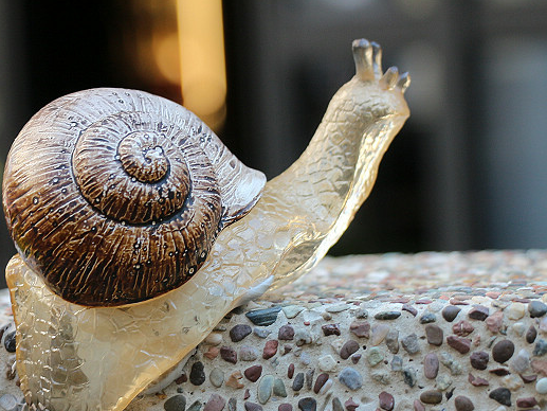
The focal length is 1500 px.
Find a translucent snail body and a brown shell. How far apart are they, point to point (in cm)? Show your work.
Translucent snail body: at (226, 275), depth ≈ 44.9 cm
Brown shell: at (120, 195), depth ≈ 41.6 cm
Gap in the image plane ≈ 3.7 cm
Depth gap = 44.9 - 41.6 = 3.3 cm
Distance = √(gap in the image plane² + depth gap²) = √(3.7² + 3.3²) = 5.0 cm
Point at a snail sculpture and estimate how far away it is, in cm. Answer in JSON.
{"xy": [163, 232], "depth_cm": 42.3}
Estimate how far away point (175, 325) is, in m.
0.437
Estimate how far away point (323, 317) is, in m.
0.439
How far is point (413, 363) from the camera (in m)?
0.431
